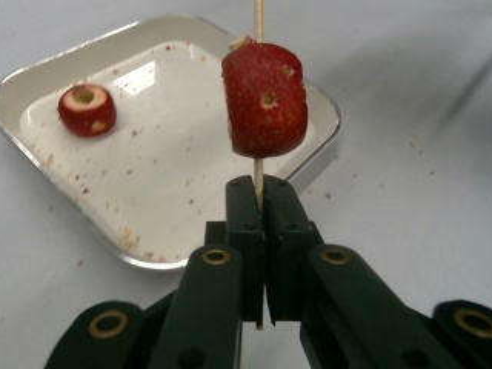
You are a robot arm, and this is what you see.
| the red strawberry @ (260, 65) width across (meters) | 0.02 |
| the red strawberry @ (260, 65) measured length (meters) | 0.03 |
| the red cored fruit @ (86, 105) - width (meters) | 0.03 |
| camera range to the white tray @ (143, 176) (meters) | 0.17 |
